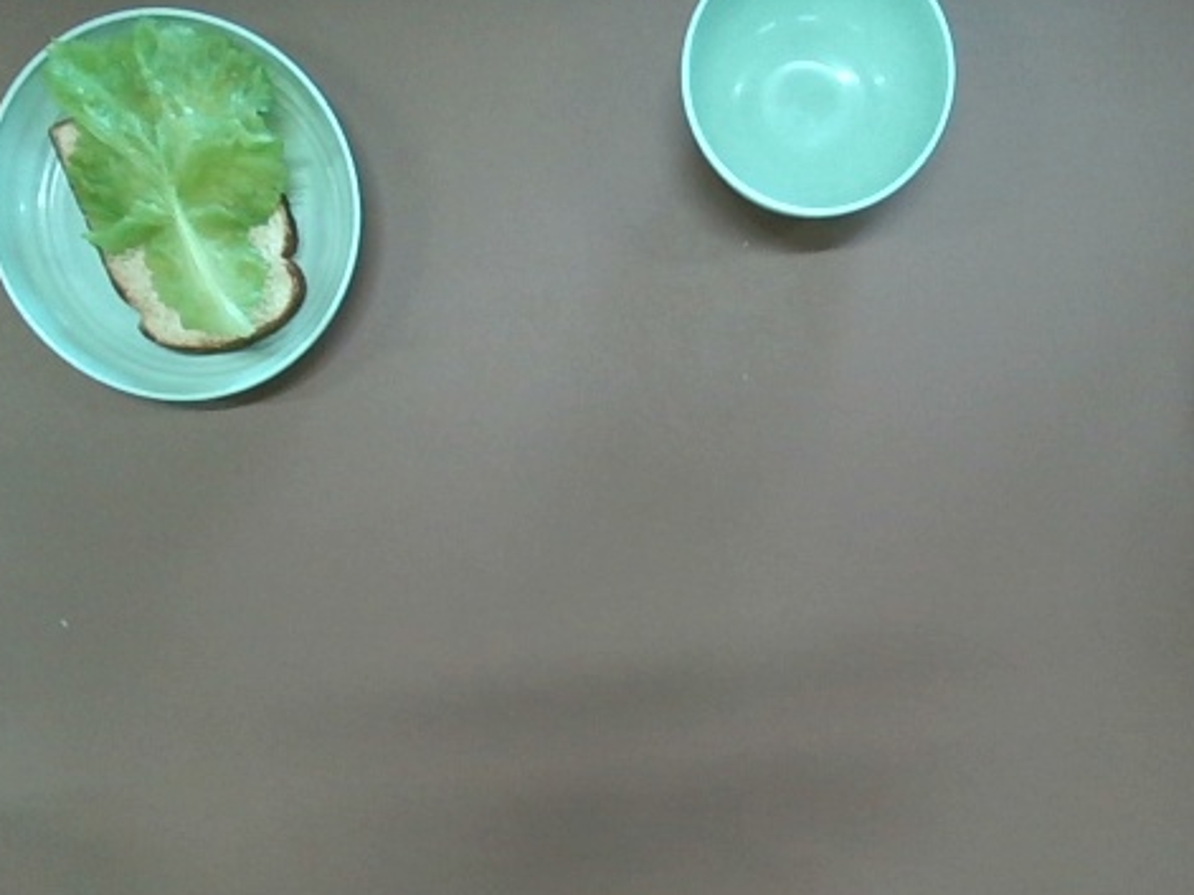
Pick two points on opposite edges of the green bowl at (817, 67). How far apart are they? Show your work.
True span ≈ 13.5 cm
Opposite edges: (683, 91), (951, 91)
Span in pixels = 951 - 683 = 268 px
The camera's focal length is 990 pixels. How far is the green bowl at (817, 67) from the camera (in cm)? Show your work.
Depth = focal length × true span / span in pixels = 990 × 13.5 / 268 = 49.9 cm
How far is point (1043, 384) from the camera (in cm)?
54.7
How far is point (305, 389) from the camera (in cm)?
54.9
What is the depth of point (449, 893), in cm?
58.6
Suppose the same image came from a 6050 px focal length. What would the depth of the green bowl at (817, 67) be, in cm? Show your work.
Depth = focal length × true span / span in pixels = 6050 × 13.5 / 268 = 304.8 cm
